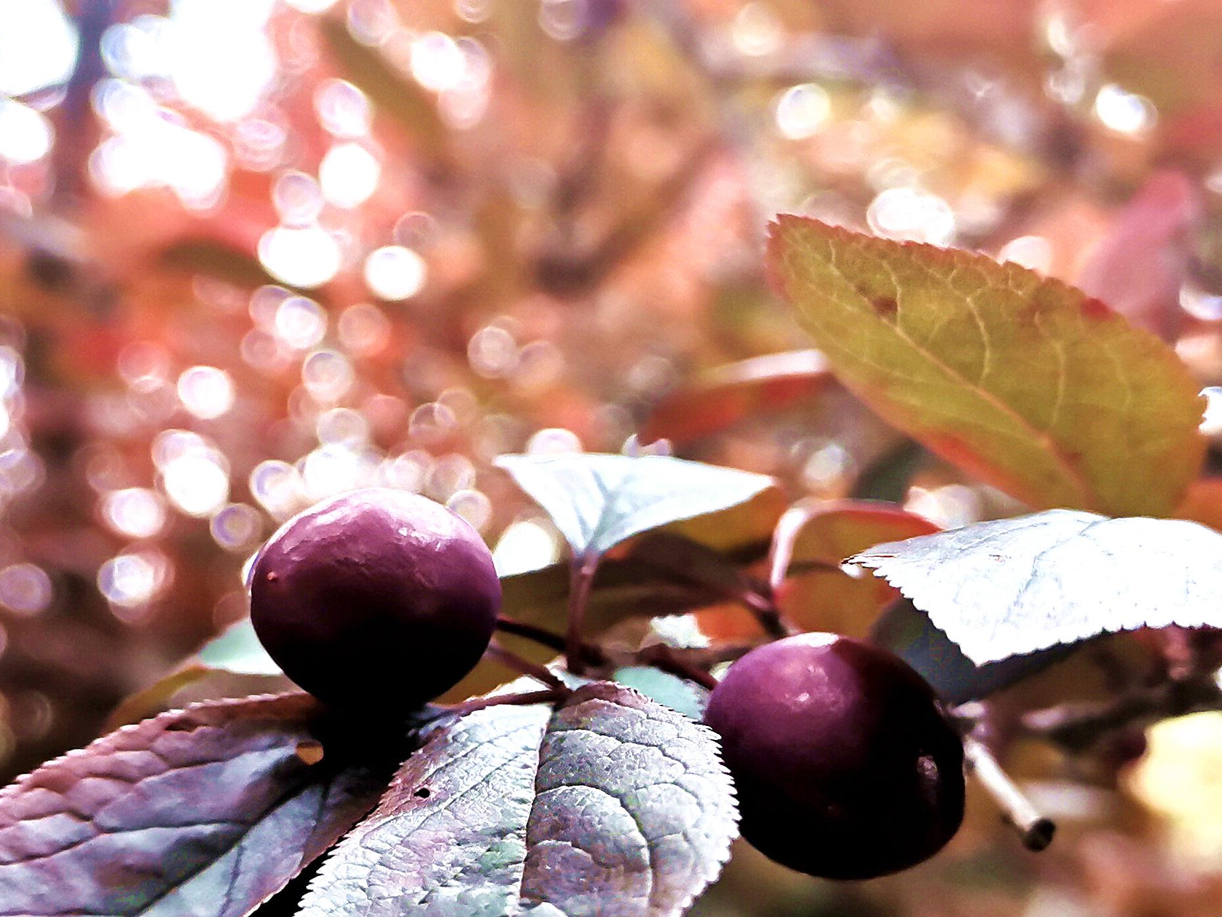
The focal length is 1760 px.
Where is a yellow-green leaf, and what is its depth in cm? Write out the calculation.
Location: (1000, 370)
Opposite edges: (772, 253), (1196, 471)
Span in pixels = sqrt((1196 - 772)^2 + (471 - 253)^2) = 477 px
Real span: about 4.8 cm
Depth = focal length * real span / span in pixels = 1760 * 4.8 / 477 = 17.7 cm
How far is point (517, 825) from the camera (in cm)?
14.3
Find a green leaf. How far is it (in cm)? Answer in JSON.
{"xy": [1082, 579], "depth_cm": 14.5}
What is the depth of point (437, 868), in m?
0.139
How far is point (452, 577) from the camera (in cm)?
16.2
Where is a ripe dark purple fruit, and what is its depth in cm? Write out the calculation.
Location: (838, 757)
Opposite edges: (737, 662), (936, 850)
Span in pixels = sqrt((936 - 737)^2 + (850 - 662)^2) = 274 px
Real span: about 2.4 cm
Depth = focal length * real span / span in pixels = 1760 * 2.4 / 274 = 15.4 cm
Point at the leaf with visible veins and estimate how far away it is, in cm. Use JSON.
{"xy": [117, 860], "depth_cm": 15.5}
